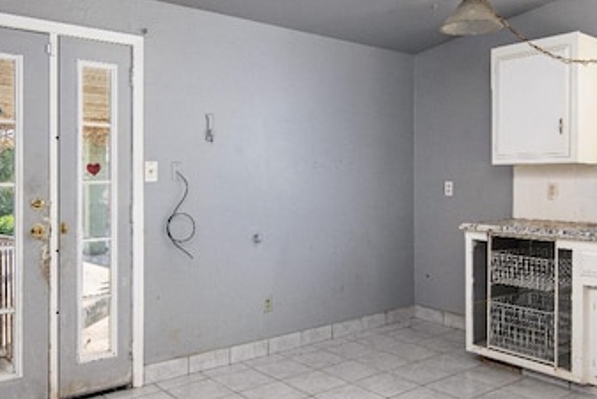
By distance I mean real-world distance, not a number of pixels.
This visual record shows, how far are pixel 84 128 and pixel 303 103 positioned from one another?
1.71 m

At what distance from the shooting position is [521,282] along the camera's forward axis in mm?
3694

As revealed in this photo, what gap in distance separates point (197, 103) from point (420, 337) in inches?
103

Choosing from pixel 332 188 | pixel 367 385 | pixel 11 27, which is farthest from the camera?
pixel 332 188

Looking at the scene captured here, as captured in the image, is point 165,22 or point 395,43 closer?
point 165,22

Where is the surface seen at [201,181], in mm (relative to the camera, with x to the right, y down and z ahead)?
(-667, -125, 3761)

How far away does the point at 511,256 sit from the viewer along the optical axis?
3784 mm

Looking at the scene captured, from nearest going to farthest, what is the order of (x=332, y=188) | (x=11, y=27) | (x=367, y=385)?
1. (x=11, y=27)
2. (x=367, y=385)
3. (x=332, y=188)

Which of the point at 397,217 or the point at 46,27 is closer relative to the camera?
the point at 46,27

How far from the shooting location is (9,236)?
307 cm

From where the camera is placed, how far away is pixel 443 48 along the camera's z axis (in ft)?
15.9

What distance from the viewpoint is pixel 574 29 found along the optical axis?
156 inches

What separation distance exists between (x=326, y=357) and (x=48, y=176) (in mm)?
2302

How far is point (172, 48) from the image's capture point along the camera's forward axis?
3595 mm

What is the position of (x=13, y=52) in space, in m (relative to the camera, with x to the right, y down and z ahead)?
(-1.58, -0.82, 3.02)

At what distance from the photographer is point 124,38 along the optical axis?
3.38 meters

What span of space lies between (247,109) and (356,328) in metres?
2.10

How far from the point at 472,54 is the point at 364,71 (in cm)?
92

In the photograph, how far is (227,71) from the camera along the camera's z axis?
3.85 m

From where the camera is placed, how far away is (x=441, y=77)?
4.87 meters

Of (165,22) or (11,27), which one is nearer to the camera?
(11,27)

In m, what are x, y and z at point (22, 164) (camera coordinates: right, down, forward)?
(-1.55, -0.20, 3.07)

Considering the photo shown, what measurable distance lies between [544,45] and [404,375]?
8.01 ft
